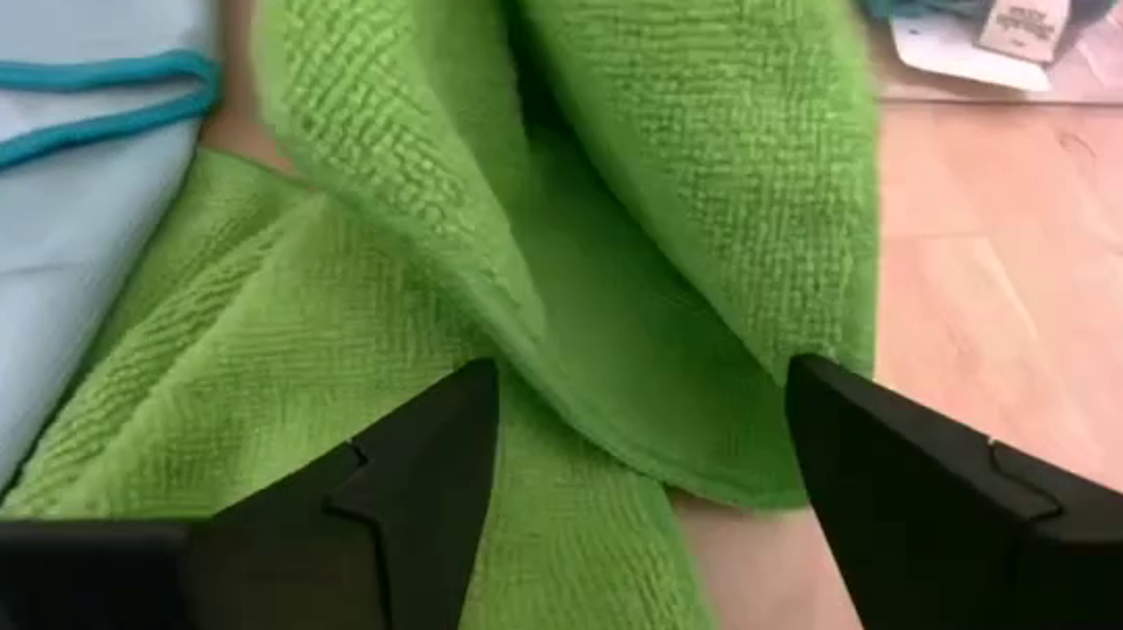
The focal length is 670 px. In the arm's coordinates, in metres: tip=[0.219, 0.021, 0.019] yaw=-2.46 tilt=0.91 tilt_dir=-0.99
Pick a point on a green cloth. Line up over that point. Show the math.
Green cloth: at (452, 79)
Spot straight below the gripper: (622, 415)
Error right in the image ≈ -0.034 m
Error up in the image ≈ 0.036 m
Image right, in the arm's axes = (cos(yaw), sin(yaw)) = (cos(-2.46), sin(-2.46)) = (-0.777, -0.630)
Image up, in the arm's axes = (-sin(yaw), cos(yaw)) = (0.630, -0.777)
Move = error right · image right + error up · image up = -0.034 · (-0.777, -0.630) + 0.036 · (0.630, -0.777) = (0.049, -0.007) m
New position = tip + move = (0.219, 0.021) + (0.049, -0.007) = (0.268, 0.014) m
Length of the move = √(0.049² + (-0.007)²) = 0.049 m
Lined up already (within 0.02 m)? 0.049 ≥ 0.02, so no
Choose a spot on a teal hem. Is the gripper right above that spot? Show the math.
Teal hem: at (181, 65)
Spot straight below the gripper: (622, 415)
Error right in the image ≈ -0.104 m
Error up in the image ≈ 0.082 m
Image right, in the arm's axes = (cos(yaw), sin(yaw)) = (cos(-2.46), sin(-2.46)) = (-0.777, -0.630)
Image up, in the arm's axes = (-sin(yaw), cos(yaw)) = (0.630, -0.777)
Move = error right · image right + error up · image up = -0.104 · (-0.777, -0.630) + 0.082 · (0.630, -0.777) = (0.132, 0.002) m
New position = tip + move = (0.219, 0.021) + (0.132, 0.002) = (0.351, 0.023) m
Length of the move = √(0.132² + 0.002²) = 0.132 m
Lined up (within 0.02 m)? 0.132 ≥ 0.02, so no
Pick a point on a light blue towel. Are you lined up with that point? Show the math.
Light blue towel: at (65, 13)
Spot straight below the gripper: (622, 415)
Error right in the image ≈ -0.137 m
Error up in the image ≈ 0.098 m
Image right, in the arm's axes = (cos(yaw), sin(yaw)) = (cos(-2.46), sin(-2.46)) = (-0.777, -0.630)
Image up, in the arm's axes = (-sin(yaw), cos(yaw)) = (0.630, -0.777)
Move = error right · image right + error up · image up = -0.137 · (-0.777, -0.630) + 0.098 · (0.630, -0.777) = (0.168, 0.010) m
New position = tip + move = (0.219, 0.021) + (0.168, 0.010) = (0.387, 0.031) m
Length of the move = √(0.168² + 0.010²) = 0.168 m
Lined up (within 0.02 m)? 0.168 ≥ 0.02, so no
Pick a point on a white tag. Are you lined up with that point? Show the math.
White tag: at (1032, 5)
Spot straight below the gripper: (622, 415)
Error right in the image ≈ 0.144 m
Error up in the image ≈ 0.149 m
Image right, in the arm's axes = (cos(yaw), sin(yaw)) = (cos(-2.46), sin(-2.46)) = (-0.777, -0.630)
Image up, in the arm's axes = (-sin(yaw), cos(yaw)) = (0.630, -0.777)
Move = error right · image right + error up · image up = 0.144 · (-0.777, -0.630) + 0.149 · (0.630, -0.777) = (-0.018, -0.206) m
New position = tip + move = (0.219, 0.021) + (-0.018, -0.206) = (0.201, -0.185) m
Length of the move = √((-0.018)² + (-0.206)²) = 0.207 m
Lined up (within 0.02 m)? 0.207 ≥ 0.02, so no
